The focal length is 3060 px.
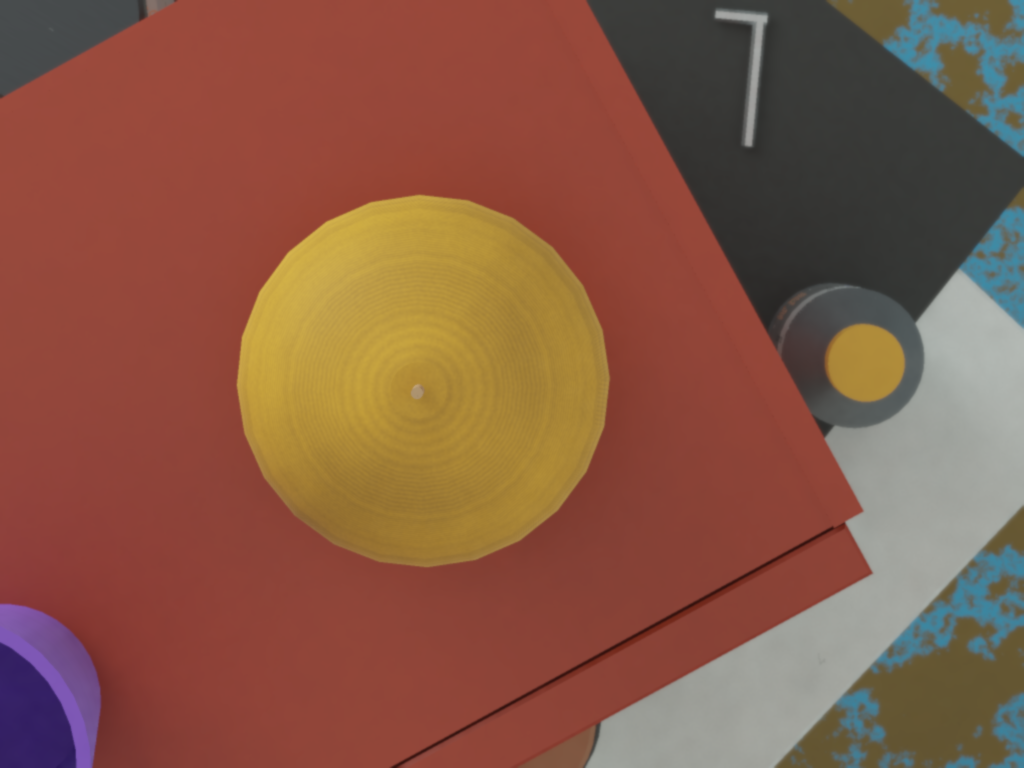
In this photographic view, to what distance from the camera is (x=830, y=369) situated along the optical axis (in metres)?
1.197

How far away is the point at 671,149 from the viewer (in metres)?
1.329

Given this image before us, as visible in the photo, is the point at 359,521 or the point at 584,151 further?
the point at 584,151

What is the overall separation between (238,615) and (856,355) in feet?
1.666

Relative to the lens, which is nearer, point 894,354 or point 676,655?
point 676,655

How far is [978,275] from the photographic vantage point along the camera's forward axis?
2.068 meters

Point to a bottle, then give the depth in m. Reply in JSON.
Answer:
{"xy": [849, 353], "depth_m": 1.197}

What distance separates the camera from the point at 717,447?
0.733m

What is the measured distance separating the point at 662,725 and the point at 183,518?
637mm

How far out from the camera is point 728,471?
2.406 ft

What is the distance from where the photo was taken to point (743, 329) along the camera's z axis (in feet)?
2.398

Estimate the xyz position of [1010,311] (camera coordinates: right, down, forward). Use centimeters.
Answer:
(33.8, -4.9, 206.9)

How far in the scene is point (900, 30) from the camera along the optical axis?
2059 millimetres

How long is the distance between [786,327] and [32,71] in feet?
1.062

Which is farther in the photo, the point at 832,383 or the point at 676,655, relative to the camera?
the point at 832,383

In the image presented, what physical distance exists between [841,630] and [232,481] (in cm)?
64.9

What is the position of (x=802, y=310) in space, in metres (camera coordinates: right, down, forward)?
(0.118, -0.030, 1.243)

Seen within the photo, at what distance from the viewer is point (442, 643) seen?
2.414ft
